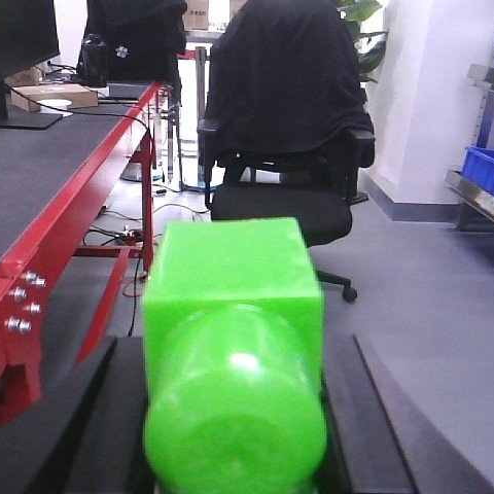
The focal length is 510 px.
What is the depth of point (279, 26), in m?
1.922
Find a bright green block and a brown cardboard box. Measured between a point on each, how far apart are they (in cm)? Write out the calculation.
Bright green block: pixel (232, 303), depth ≈ 8.7 cm
Brown cardboard box: pixel (83, 98), depth ≈ 165.0 cm
Difference across the image ≈ 61.9 cm
Depth difference = 165.0 - 8.7 = 156.3 cm
Distance = √(difference across the image² + depth difference²) = √(61.9² + 156.3²) = 168.1 cm
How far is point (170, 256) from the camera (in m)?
0.102
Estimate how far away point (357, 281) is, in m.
2.222
